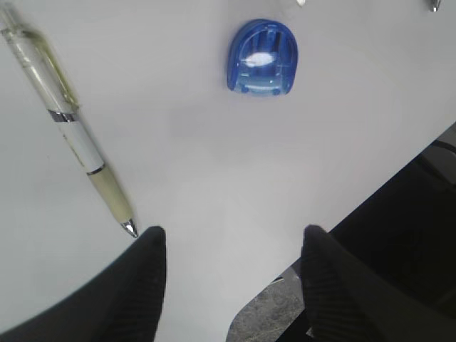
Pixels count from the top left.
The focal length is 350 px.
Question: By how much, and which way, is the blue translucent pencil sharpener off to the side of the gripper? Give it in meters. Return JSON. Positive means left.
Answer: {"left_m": -0.016}

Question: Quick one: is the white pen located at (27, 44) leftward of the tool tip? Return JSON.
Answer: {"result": true}

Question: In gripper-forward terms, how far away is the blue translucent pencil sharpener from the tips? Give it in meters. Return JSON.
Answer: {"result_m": 0.091}

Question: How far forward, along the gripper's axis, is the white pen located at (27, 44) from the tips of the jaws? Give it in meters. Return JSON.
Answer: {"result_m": 0.081}

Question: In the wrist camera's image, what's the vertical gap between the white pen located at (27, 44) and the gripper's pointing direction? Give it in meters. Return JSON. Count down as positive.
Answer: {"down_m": -0.063}

